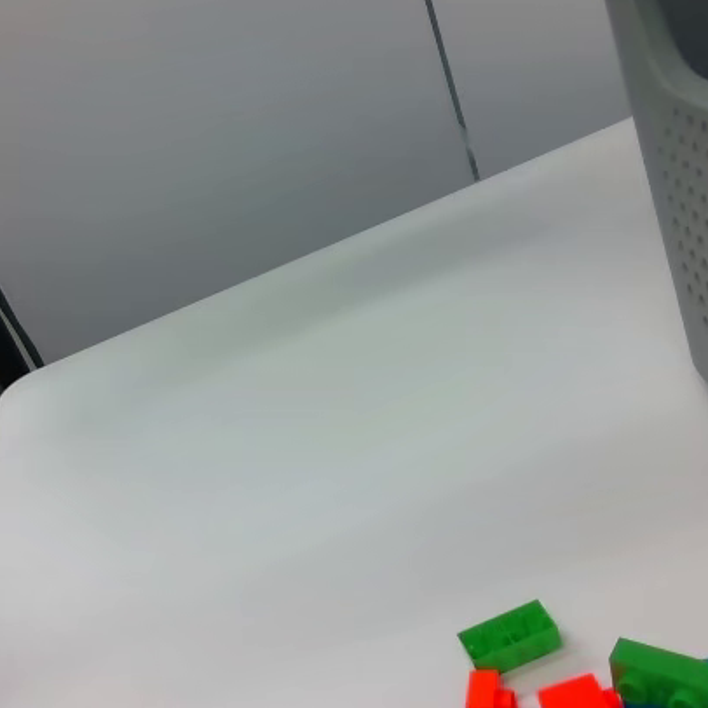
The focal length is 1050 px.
The longest side of the green block located at (518, 635) is approximately 3.1 cm.
Looking through the camera, the green block located at (518, 635) is about 36.5 cm away.
